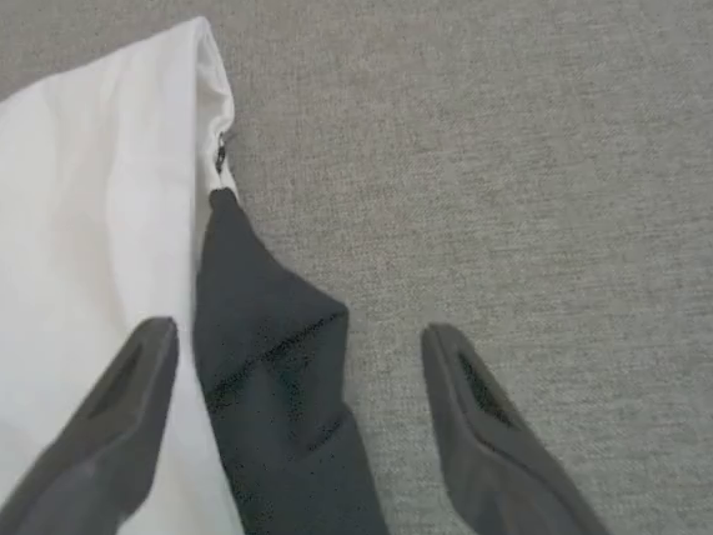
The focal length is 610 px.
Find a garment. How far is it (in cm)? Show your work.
Position in the image: (294, 316)
Opposite edges: (231, 489), (363, 452)
Size in pixels = √((363 - 231)² + (489 - 452)²) = 137 px
True size ≈ 3.2 cm
Distance from the camera = focal length · true size / size in pixels = 610 · 3.2 / 137 = 14.2 cm
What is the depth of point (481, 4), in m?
0.184
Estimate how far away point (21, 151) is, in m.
0.192
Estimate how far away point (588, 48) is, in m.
0.169
